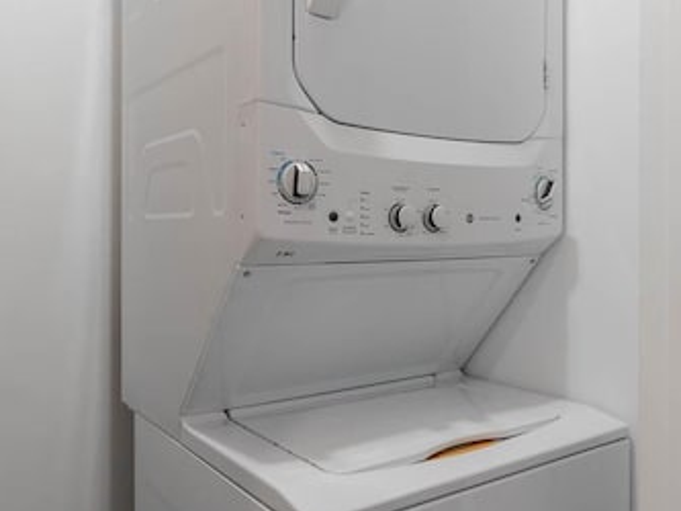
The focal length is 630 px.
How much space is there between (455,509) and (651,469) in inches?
20.7

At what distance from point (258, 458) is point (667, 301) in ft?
2.88

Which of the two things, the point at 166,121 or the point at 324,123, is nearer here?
the point at 324,123

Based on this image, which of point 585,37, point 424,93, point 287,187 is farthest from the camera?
point 585,37

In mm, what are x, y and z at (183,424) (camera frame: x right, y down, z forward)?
(-336, 360, 1305)

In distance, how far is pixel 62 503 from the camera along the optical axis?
5.53ft

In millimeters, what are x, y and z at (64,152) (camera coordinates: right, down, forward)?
(-755, -280, 1704)

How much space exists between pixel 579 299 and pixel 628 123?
42cm

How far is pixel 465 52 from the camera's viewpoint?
1.36 m

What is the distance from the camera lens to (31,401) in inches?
64.6

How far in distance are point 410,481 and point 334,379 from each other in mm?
460

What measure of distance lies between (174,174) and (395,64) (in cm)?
52

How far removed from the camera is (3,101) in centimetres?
161

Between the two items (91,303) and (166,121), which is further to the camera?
(91,303)

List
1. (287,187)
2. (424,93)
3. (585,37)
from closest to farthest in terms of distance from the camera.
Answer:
(287,187) → (424,93) → (585,37)

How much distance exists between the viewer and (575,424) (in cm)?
137

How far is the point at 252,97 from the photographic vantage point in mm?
1064

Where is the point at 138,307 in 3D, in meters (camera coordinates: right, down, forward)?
(-0.51, 0.13, 1.54)

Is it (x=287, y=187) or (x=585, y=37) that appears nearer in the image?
(x=287, y=187)

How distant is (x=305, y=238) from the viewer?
1.09 m

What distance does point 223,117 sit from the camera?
116 centimetres

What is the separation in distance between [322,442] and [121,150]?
40.7 inches

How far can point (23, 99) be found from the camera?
5.39ft
